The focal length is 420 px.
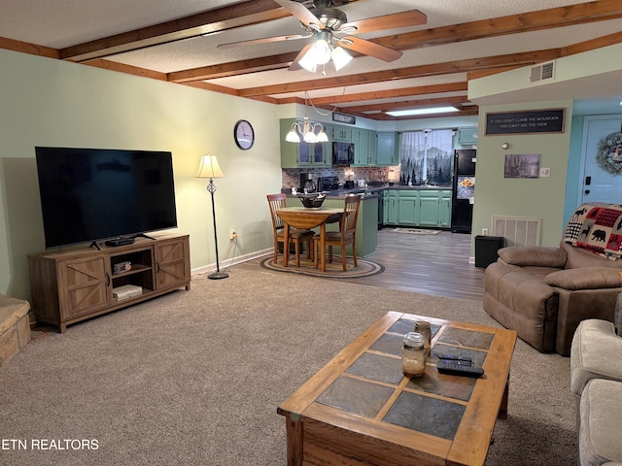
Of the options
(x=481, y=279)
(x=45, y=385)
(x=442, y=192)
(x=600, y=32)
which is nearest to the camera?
(x=45, y=385)

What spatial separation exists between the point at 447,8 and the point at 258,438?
286 cm

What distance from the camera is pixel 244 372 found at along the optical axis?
2.75 m

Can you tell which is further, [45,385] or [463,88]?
[463,88]

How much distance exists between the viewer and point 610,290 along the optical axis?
2.81 metres

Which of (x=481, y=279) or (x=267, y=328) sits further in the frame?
(x=481, y=279)

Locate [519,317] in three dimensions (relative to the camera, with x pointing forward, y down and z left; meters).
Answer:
(3.16, 0.64, -1.56)

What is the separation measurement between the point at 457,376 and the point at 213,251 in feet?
13.8

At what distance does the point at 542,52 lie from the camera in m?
3.97

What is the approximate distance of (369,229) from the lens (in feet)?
20.2

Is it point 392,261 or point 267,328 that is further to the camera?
point 392,261

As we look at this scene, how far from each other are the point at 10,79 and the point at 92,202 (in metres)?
1.14

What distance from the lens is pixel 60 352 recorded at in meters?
3.06

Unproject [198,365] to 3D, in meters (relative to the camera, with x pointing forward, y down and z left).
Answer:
(2.85, 0.90, 0.76)

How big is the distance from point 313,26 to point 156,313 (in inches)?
112

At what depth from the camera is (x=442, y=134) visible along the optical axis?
916cm

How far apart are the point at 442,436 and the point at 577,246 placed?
9.45 ft

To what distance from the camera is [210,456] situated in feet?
6.40

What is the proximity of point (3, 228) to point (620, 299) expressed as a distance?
14.3 ft

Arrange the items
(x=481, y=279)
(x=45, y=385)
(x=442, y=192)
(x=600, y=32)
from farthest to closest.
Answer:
(x=442, y=192)
(x=481, y=279)
(x=600, y=32)
(x=45, y=385)

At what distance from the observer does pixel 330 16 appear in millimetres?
2256

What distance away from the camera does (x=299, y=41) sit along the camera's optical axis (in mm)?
3600

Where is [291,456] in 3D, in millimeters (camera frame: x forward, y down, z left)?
(1618, 859, 76)
